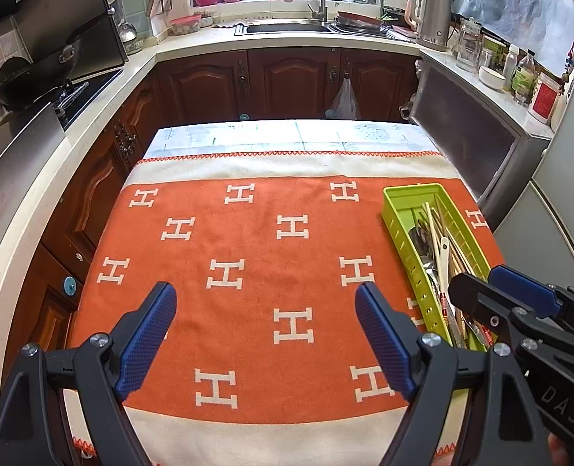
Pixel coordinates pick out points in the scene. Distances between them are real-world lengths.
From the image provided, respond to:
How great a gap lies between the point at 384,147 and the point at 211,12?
1201 millimetres

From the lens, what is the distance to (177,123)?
100.9 centimetres

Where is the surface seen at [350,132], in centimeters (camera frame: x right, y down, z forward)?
(14.5, -22.4, 57.5)

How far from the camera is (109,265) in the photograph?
1.140 ft

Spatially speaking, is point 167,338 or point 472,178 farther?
point 472,178

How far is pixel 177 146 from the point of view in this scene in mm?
533

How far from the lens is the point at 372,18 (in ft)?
2.98

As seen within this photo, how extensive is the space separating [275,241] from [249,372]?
0.605 ft

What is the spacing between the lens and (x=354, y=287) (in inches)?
13.59

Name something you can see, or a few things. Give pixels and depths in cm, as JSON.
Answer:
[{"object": "table", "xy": [295, 131], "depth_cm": 56.9}, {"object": "steel kettle", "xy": [433, 14], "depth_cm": 75.6}, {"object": "orange cloth", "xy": [238, 239], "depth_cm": 38.8}]

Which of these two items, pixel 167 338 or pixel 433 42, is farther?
pixel 433 42

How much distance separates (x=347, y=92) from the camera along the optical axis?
0.99 m

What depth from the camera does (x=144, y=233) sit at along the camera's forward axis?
386 mm

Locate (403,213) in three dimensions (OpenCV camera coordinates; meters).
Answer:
(0.193, -0.029, 0.422)

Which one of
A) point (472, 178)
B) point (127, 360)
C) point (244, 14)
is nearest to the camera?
point (127, 360)

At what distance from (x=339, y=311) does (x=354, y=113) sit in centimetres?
95.3

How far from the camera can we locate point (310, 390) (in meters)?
0.27

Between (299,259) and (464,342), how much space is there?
259mm
